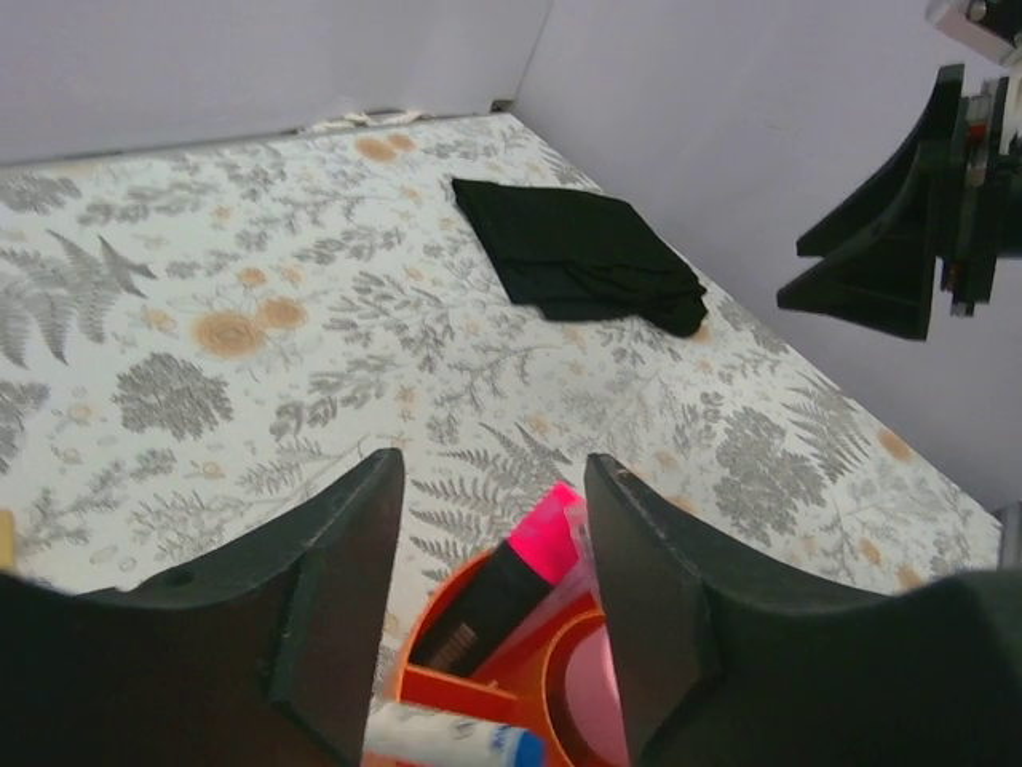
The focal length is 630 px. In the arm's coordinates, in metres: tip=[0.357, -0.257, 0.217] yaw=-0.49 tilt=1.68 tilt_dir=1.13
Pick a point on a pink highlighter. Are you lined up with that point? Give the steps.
Pink highlighter: at (537, 555)
Where the gripper would land if lowered straight down: (327, 725)
Offset right in the picture ≈ 0.052 m
Offset up in the picture ≈ 0.037 m
Picture right, in the arm's axes = (cos(yaw), sin(yaw)) = (cos(-0.49), sin(-0.49)) = (0.882, -0.471)
Picture up, in the arm's axes = (-sin(yaw), cos(yaw)) = (0.471, 0.882)
Move = offset right * picture right + offset up * picture up = 0.052 * (0.882, -0.471) + 0.037 * (0.471, 0.882) = (0.063, 0.008) m
New position = tip + move = (0.357, -0.257) + (0.063, 0.008) = (0.420, -0.249) m
Length of the move = sqrt(0.063^2 + 0.008^2) = 0.064 m
Lined up (within 0.02 m)? 0.064 >= 0.02, so no
